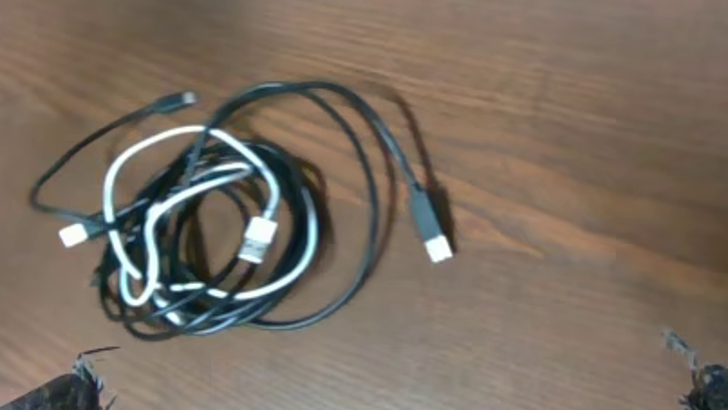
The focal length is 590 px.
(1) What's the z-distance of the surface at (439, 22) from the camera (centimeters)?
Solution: 38.4 cm.
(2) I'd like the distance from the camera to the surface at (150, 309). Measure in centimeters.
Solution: 37.7 cm.
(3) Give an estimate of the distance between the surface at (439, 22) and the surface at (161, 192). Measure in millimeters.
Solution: 216 mm.
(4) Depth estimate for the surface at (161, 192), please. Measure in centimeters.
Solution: 39.8 cm.
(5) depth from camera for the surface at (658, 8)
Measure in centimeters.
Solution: 34.0 cm.
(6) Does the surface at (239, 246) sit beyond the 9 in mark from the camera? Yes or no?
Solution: Yes.
